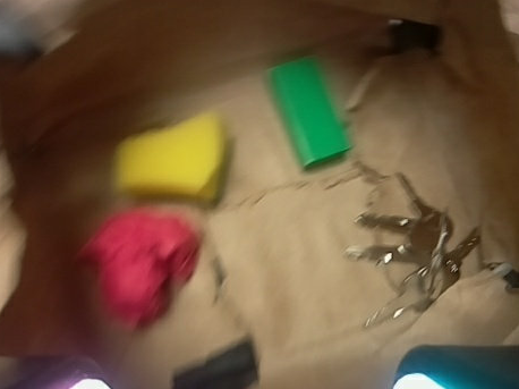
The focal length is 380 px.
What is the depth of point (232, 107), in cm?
23.1
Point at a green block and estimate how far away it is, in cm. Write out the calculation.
Pixel: (317, 133)
Endpoints: (289, 62), (328, 160)
Size in pixels = √((328 − 289)² + (160 − 62)²) = 105 px
Physical size ≈ 6.4 cm
Distance from the camera = focal length × physical size / size in pixels = 380 × 6.4 / 105 = 23.2 cm
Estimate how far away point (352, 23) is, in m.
0.222
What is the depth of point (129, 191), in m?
0.196
